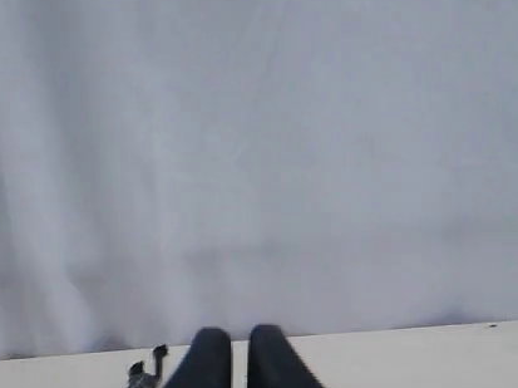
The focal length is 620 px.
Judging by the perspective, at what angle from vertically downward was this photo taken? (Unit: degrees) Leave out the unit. 79
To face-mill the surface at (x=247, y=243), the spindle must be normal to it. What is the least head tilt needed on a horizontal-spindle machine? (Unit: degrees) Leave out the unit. 5
